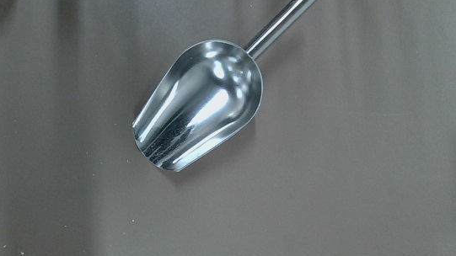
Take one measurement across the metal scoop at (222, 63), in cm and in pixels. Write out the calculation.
Physical span: about 8.3 cm
Endpoints: (201, 43), (260, 101)
Span in pixels = sqrt((260 - 201)^2 + (101 - 43)^2) = 83 px
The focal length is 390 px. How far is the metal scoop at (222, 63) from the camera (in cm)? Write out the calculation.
Distance from the camera = focal length * physical span / span in pixels = 390 * 8.3 / 83 = 39.0 cm
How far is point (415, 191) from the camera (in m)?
0.436
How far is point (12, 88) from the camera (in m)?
0.413
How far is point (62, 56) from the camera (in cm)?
41.9
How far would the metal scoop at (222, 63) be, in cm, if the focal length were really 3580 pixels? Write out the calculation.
Distance from the camera = focal length * physical span / span in pixels = 3580 * 8.3 / 83 = 358.0 cm
